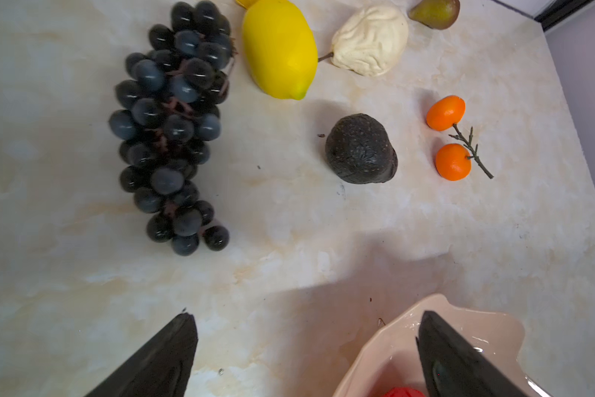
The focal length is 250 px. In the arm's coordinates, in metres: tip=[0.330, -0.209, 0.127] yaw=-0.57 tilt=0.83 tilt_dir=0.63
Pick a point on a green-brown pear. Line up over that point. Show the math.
Green-brown pear: pixel (436, 7)
Going straight down, the gripper lands at: (248, 297)
Gap right in the picture ≈ 0.230 m
Gap up in the picture ≈ 0.336 m
Picture right, in the arm's axes = (cos(yaw), sin(yaw)) = (cos(-0.57), sin(-0.57)) = (0.842, -0.540)
Picture up, in the arm's axes = (-sin(yaw), cos(yaw)) = (0.540, 0.842)
Move = gap right × picture right + gap up × picture up = 0.230 × (0.842, -0.540) + 0.336 × (0.540, 0.842) = (0.375, 0.159) m
New position = tip + move = (0.330, -0.209) + (0.375, 0.159) = (0.705, -0.050) m
Distance to move = √(0.375² + 0.159²) = 0.407 m
Lined up before the move (within 0.02 m)? 0.407 ≥ 0.02, so no
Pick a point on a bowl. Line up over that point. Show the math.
Bowl: pixel (388, 341)
Going straight down, the gripper lands at: (248, 297)
Gap right in the picture ≈ 0.102 m
Gap up in the picture ≈ -0.031 m
Picture right, in the arm's axes = (cos(yaw), sin(yaw)) = (cos(-0.57), sin(-0.57)) = (0.842, -0.540)
Picture up, in the arm's axes = (-sin(yaw), cos(yaw)) = (0.540, 0.842)
Move = gap right × picture right + gap up × picture up = 0.102 × (0.842, -0.540) + (-0.031) × (0.540, 0.842) = (0.069, -0.081) m
New position = tip + move = (0.330, -0.209) + (0.069, -0.081) = (0.399, -0.290) m
Distance to move = √(0.069² + (-0.081)²) = 0.106 m
Lined up before the move (within 0.02 m)? 0.106 ≥ 0.02, so no
